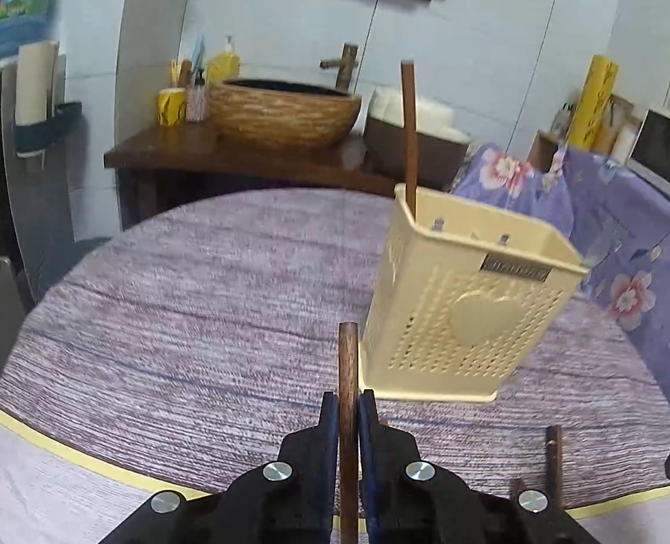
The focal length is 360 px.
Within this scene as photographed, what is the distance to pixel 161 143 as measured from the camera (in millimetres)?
757

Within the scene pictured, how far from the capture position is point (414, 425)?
26.2 centimetres

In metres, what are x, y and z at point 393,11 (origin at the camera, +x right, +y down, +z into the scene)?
(0.170, -0.826, 0.914)

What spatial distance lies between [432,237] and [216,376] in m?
0.194

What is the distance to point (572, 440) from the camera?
0.263m

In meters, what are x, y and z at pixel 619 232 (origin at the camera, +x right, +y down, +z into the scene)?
(0.734, -0.126, 0.728)

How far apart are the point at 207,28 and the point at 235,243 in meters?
0.926

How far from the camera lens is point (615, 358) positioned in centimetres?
37.7

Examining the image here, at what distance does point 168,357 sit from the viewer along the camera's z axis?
27.2cm

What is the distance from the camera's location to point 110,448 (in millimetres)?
194

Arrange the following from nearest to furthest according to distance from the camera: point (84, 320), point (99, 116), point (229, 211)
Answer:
point (84, 320) < point (229, 211) < point (99, 116)

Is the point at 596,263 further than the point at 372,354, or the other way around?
the point at 596,263

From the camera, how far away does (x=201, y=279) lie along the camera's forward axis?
0.362 meters

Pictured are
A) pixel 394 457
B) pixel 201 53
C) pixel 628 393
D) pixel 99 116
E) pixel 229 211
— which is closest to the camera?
pixel 394 457

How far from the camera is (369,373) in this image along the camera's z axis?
0.900 ft

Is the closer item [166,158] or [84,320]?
[84,320]

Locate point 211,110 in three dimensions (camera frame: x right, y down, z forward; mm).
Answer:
(-291, -387, 763)

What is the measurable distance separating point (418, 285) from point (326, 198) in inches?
15.80

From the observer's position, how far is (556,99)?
105.6 centimetres

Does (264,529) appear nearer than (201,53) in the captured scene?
Yes

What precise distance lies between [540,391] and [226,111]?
0.772m

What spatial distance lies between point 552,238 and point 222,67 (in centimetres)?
102.9

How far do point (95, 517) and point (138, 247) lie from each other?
0.309m
